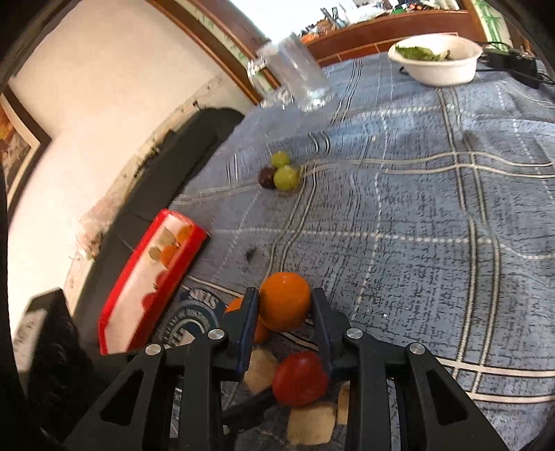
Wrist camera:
distance from camera to the point at (452,251) - 10 centimeters
farther from viewpoint the point at (376,138) vs the point at (437,231) - The point at (376,138)
the point at (376,138) → the point at (275,99) length - 42 centimeters
distant one of the point at (353,284), the point at (275,99) - The point at (275,99)
the point at (172,187) ↔ the point at (353,284) distance - 113 centimeters
the point at (172,187) depth from viewpoint - 101 centimeters
viewer distance to the point at (154,154) - 107 centimeters
